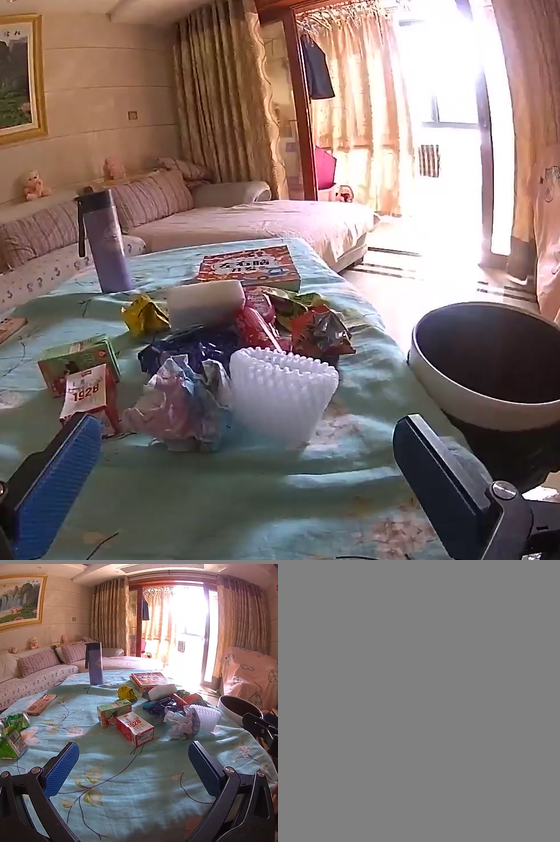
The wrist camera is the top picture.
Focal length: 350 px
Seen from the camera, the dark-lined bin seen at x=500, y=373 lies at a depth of 0.37 metres.
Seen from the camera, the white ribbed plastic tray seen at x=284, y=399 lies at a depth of 0.24 metres.
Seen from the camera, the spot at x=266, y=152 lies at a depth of 2.57 metres.
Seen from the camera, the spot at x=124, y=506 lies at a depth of 0.19 metres.
